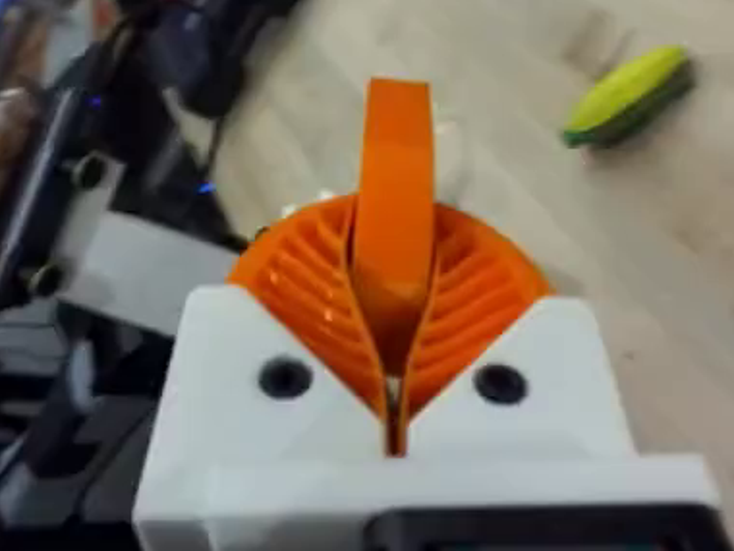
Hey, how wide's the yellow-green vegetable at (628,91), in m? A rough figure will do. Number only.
0.04
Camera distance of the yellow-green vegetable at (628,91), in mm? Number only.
459
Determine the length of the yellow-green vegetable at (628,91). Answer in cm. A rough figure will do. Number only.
10
